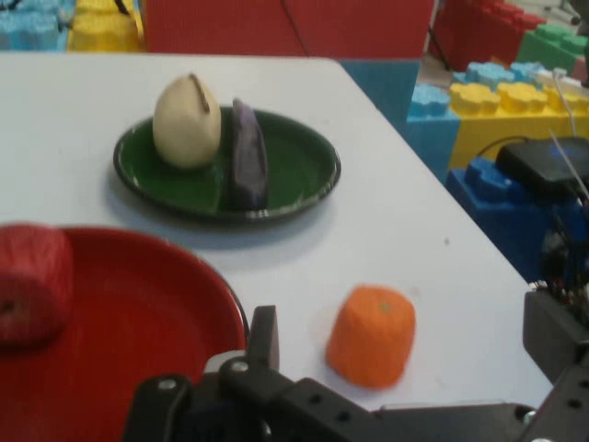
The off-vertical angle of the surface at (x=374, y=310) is 84°.
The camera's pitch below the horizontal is 35°.
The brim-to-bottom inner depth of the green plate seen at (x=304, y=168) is 3 cm.
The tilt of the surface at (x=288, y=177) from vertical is 86°.
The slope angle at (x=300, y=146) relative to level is 43°.
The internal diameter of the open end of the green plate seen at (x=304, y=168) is 21 cm.
